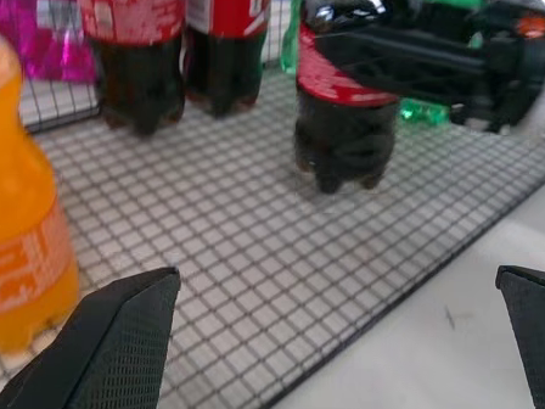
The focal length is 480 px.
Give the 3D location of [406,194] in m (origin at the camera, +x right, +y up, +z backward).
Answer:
(0.090, 0.007, -0.320)

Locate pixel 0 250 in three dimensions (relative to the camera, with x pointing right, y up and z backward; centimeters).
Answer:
(-9.7, -1.6, -17.4)

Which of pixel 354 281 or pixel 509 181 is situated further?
pixel 509 181

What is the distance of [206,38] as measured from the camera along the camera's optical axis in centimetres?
32.9

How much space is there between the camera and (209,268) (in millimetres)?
256

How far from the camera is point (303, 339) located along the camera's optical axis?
8.94 inches

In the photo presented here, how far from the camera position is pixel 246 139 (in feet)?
1.158

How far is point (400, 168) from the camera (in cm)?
34.4

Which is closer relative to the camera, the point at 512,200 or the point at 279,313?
the point at 279,313

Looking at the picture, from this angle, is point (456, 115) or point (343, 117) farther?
point (343, 117)

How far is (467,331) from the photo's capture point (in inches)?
9.38

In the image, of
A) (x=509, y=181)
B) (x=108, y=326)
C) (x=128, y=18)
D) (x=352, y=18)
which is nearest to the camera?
(x=108, y=326)

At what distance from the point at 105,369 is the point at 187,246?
0.655 ft

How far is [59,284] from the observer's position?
0.678 ft

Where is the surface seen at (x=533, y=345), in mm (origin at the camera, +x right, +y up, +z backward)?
(49, -27, -87)

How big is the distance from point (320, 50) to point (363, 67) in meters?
0.023

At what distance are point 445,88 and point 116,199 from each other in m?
0.193

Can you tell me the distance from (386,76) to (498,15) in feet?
0.193

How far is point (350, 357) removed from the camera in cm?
22.2

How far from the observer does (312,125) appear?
277 mm

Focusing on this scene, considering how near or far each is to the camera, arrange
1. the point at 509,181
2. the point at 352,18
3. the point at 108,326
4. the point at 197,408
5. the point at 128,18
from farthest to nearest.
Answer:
the point at 509,181, the point at 128,18, the point at 352,18, the point at 197,408, the point at 108,326

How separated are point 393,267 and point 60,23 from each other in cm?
30.5

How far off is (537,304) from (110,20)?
10.77 inches
